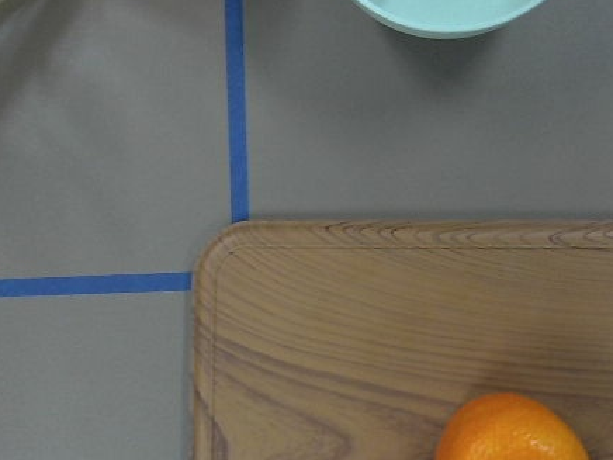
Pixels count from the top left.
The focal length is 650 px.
[request] Camera distance of the point at (232, 432)? I need it in millimeters. A rough figure will do. Leave out the unit.
[reply] 343
[request] Camera distance of the point at (470, 248)? I need it in millimeters. A rough figure will do. Leave out the unit.
[reply] 336
[request] Camera distance of the point at (324, 130)? I need it in millimeters. A rough figure will do. Leave out the unit.
[reply] 357
